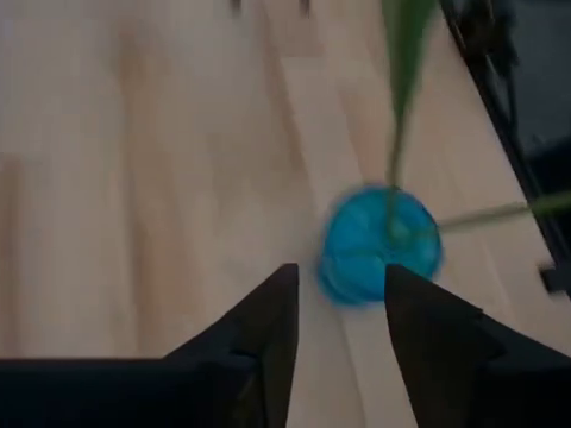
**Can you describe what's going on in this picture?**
A dark gripper with two fingers is positioned above a pale wooden surface with a striped grain. Near its fingers is a round blue container with green stems or leaves sticking out of it. The picture is dim and blurry, and some dark objects sit along the right edge.

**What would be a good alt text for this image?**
A robot gripper over a wooden surface, close to a blue container holding green stems.

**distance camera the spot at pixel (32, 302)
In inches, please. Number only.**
10.2

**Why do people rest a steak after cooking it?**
Resting lets the juices settle back into the meat, so less runs out when it's cut.

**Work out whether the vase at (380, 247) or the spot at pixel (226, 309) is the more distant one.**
spot at pixel (226, 309)

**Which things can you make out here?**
I can see a wooden surface, a round blue container, green stems or leaves, two dark gripper fingers and some unclear dark objects at the right edge.

